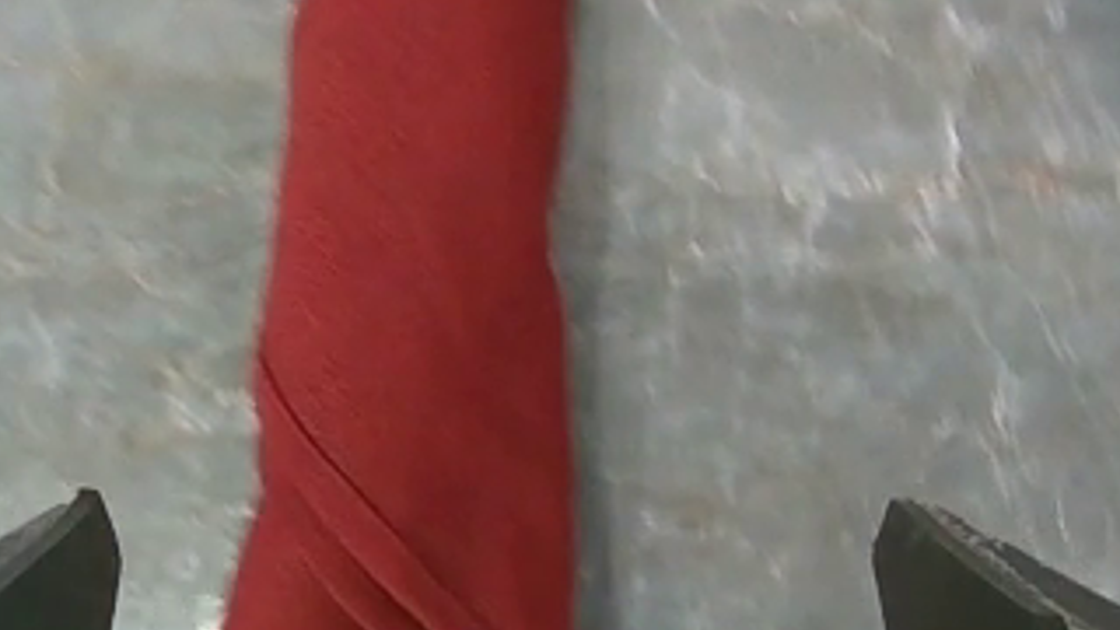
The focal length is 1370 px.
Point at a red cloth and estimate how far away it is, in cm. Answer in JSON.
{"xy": [397, 628], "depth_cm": 27.1}
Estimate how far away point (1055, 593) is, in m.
0.114
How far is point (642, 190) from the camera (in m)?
0.342
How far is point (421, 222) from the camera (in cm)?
29.7
